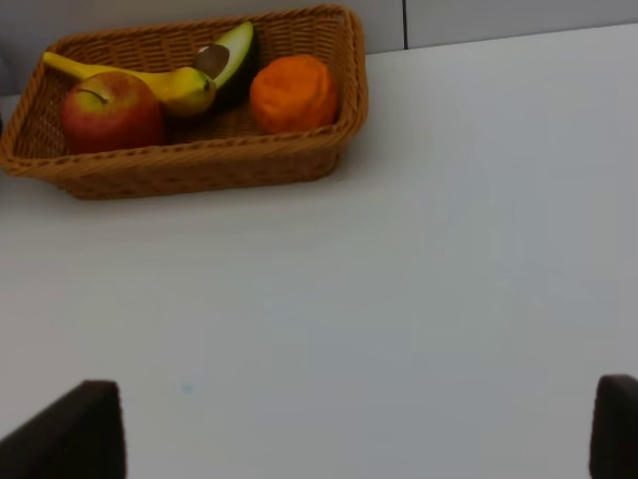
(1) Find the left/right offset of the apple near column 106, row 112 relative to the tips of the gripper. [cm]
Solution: left: 18.2 centimeters
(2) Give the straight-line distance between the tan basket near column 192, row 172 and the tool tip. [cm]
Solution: 42.0 centimeters
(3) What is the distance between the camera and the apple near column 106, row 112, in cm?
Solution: 50.0 centimeters
